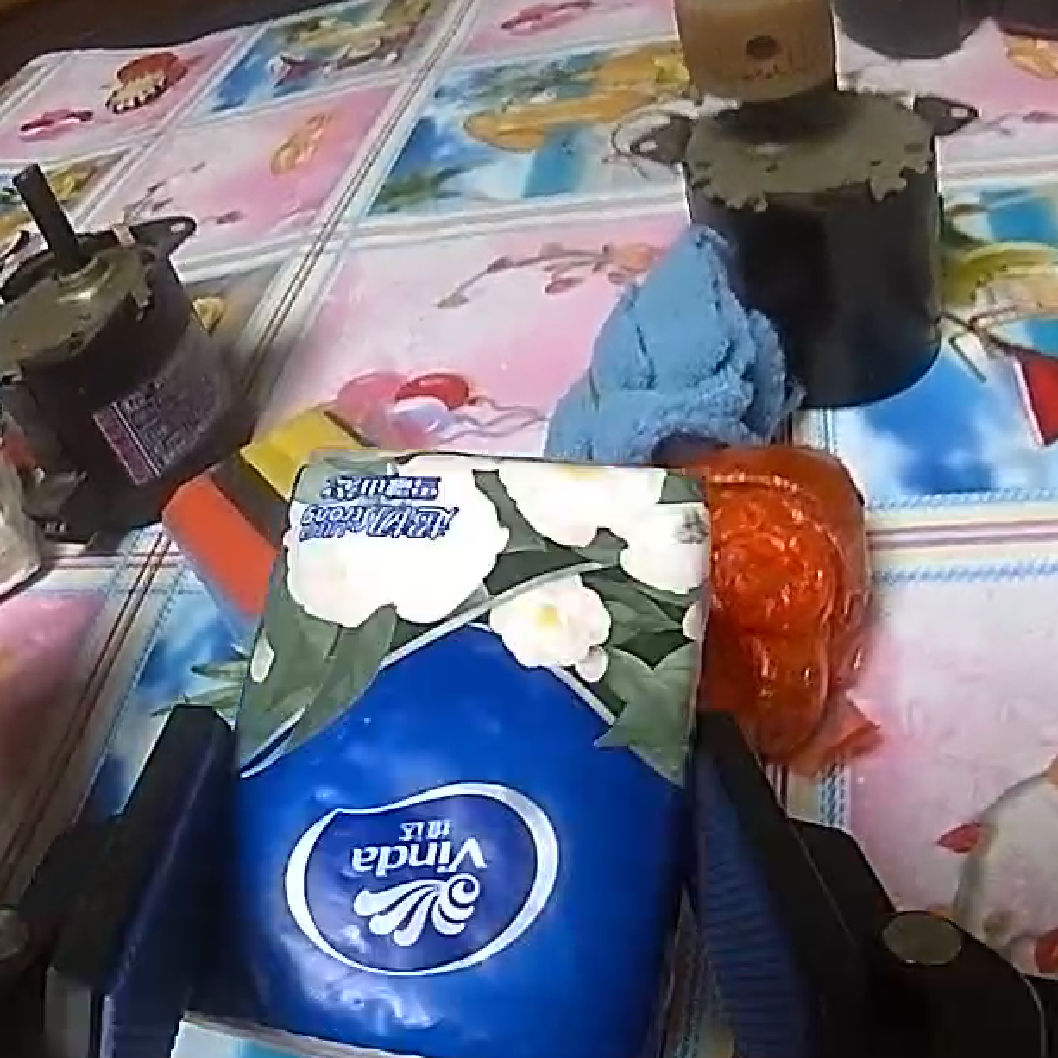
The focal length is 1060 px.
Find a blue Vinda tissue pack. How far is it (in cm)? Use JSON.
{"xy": [475, 660], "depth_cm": 11.3}
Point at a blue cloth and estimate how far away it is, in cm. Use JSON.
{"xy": [686, 363], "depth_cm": 19.5}
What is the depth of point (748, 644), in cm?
16.2
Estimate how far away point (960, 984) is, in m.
0.069
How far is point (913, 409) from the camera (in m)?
0.225
